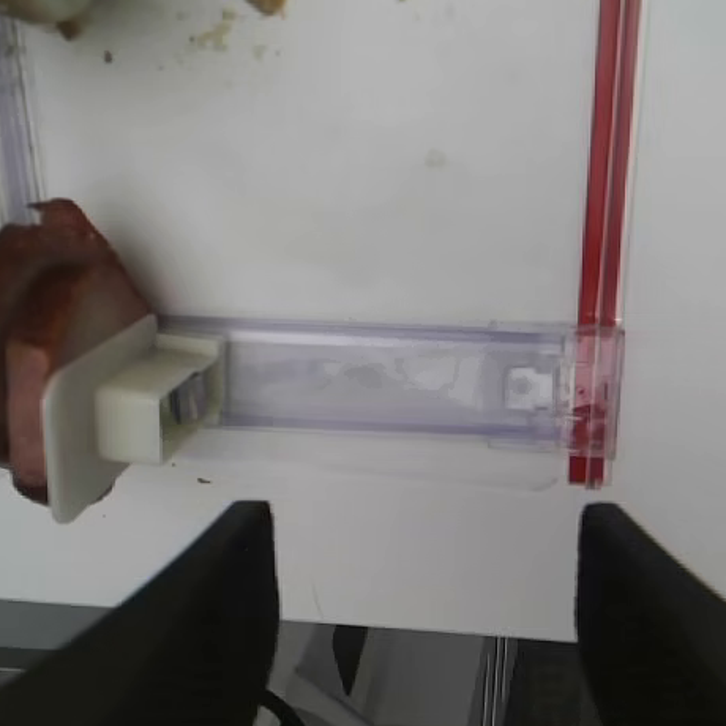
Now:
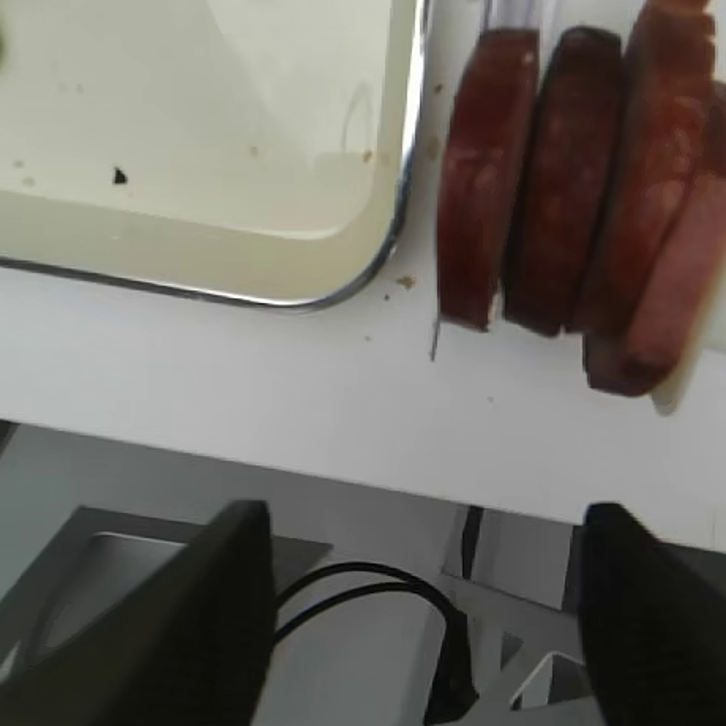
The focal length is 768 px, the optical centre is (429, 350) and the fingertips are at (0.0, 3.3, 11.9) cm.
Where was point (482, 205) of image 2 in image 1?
out of view
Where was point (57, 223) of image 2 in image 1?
out of view
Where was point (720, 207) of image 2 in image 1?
[34, 365]
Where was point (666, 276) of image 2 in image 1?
[16, 420]
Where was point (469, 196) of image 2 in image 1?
out of view
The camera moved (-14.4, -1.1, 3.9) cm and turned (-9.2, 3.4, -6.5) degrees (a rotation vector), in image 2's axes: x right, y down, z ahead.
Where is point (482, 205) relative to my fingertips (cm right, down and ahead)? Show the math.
In image 1: out of view, so can't triangulate
Depth ≈ 12.4 cm
Right of the camera = (x − centre x) × depth / focal length = (482 − 429) × 12.4 / 768 = 0.9 cm
Down from the camera = (y − centre y) × depth / focal length = (205 − 350) × 12.4 / 768 = -2.3 cm
Offset = (right, down, depth) − fingertips = (0.9, -2.3, 12.4) − (0.0, 3.3, 11.9) = (0.9, -5.6, 0.5) cm
Between the fingers? no
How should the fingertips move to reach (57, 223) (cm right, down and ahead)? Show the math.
In image 1: out of view, so can't triangulate
Depth ≈ 19.3 cm
Right of the camera = (x − centre x) × depth / focal length = (57 − 429) × 19.3 / 768 = -9.3 cm
Down from the camera = (y − centre y) × depth / focal length = (223 − 350) × 19.3 / 768 = -3.2 cm
Offset = (right, down, depth) − fingertips = (-9.3, -3.2, 19.3) − (0.0, 3.3, 11.9) = (-9.3, -6.5, 7.4) cm
Between the fingers? no
